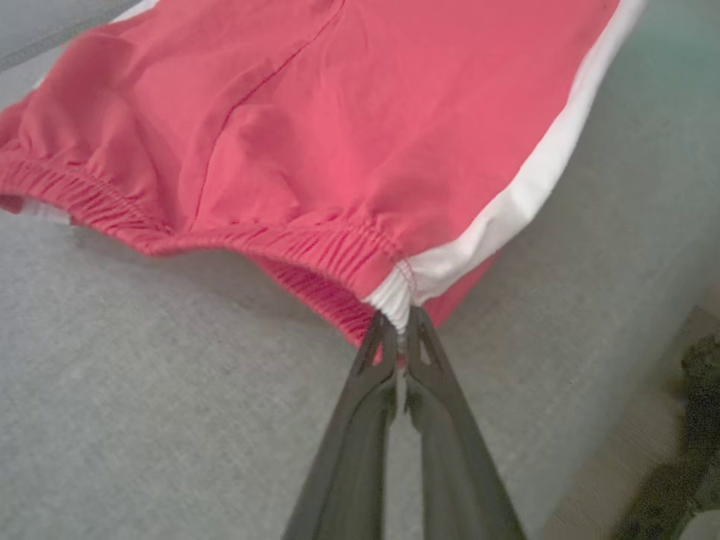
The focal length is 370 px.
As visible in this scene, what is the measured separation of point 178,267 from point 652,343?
21.9 cm

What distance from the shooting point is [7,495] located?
0.431 feet

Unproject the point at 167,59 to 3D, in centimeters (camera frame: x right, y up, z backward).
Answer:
(-11.2, 12.3, -22.8)

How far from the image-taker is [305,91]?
211 mm

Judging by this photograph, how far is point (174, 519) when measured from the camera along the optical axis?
0.412 feet

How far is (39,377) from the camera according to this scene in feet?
0.498

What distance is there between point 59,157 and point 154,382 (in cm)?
10.6

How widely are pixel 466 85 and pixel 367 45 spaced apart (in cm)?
7.5

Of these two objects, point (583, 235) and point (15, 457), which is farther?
point (583, 235)

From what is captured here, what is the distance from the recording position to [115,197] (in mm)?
163

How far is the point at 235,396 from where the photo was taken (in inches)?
5.66

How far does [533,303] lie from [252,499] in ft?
0.451

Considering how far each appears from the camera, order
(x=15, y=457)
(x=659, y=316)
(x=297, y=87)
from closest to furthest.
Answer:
1. (x=15, y=457)
2. (x=659, y=316)
3. (x=297, y=87)

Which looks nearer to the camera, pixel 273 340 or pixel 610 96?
pixel 273 340

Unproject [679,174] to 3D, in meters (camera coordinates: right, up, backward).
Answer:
(0.187, 0.057, -0.194)

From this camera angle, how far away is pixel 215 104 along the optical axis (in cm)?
19.5

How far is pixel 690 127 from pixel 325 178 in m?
0.235

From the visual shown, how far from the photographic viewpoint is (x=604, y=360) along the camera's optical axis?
0.150 meters

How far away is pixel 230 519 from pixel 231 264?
0.100 metres

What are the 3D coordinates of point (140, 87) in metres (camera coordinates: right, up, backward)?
(-0.120, 0.100, -0.214)

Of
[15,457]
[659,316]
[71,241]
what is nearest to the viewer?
[15,457]

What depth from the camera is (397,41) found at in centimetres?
22.6

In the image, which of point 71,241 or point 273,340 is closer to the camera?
point 273,340
